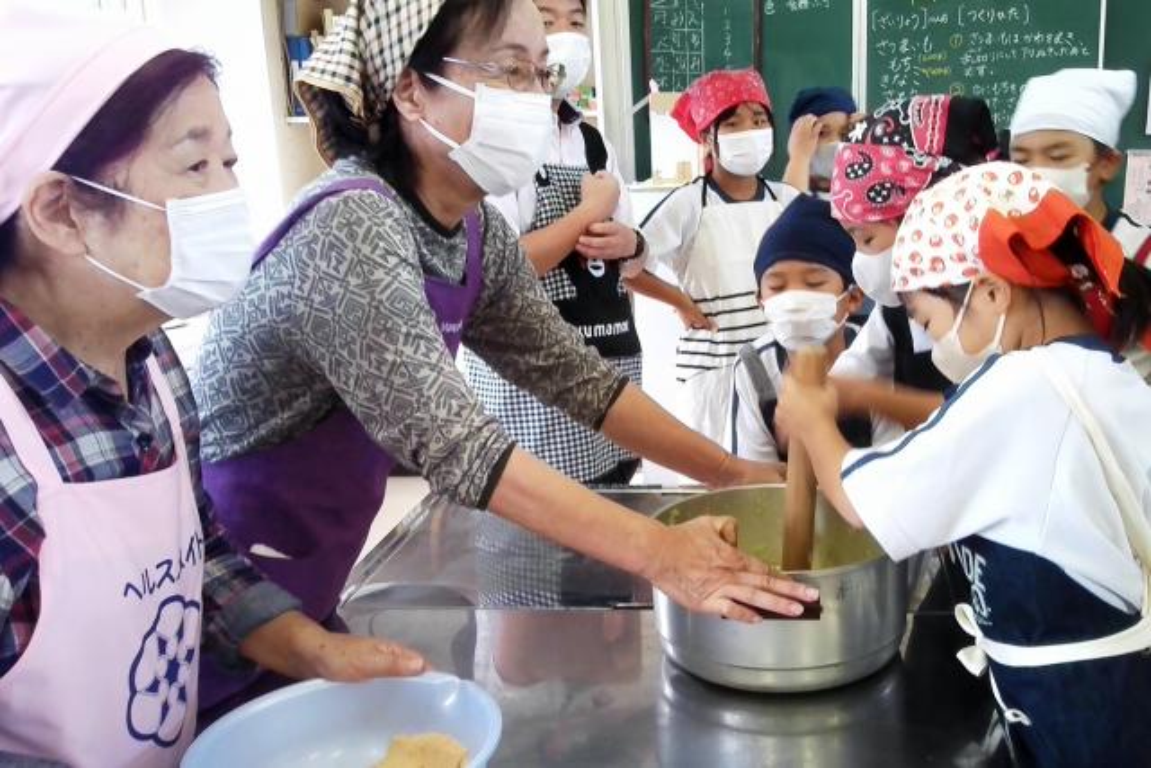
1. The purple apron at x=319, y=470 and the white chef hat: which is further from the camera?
The white chef hat is more distant.
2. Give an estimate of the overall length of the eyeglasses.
I'd say 0.14 m.
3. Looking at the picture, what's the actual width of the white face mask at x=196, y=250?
Looks like 0.18 m.
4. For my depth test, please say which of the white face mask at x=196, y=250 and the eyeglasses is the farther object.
The eyeglasses is deeper.
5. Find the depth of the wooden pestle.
Roughly 1.60 m.
